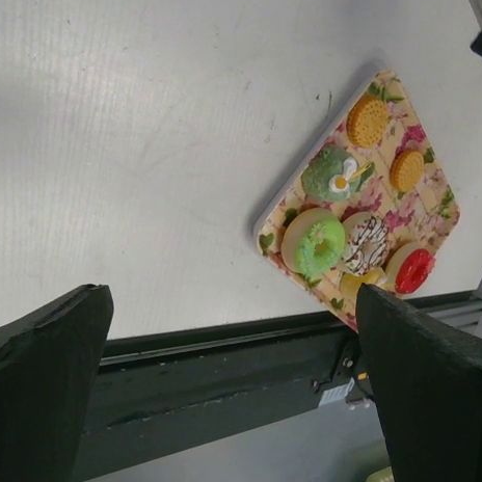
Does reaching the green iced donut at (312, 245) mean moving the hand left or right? right
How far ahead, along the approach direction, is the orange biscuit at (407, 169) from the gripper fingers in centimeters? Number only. 29.8
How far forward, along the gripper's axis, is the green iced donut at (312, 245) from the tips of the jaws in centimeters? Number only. 18.8
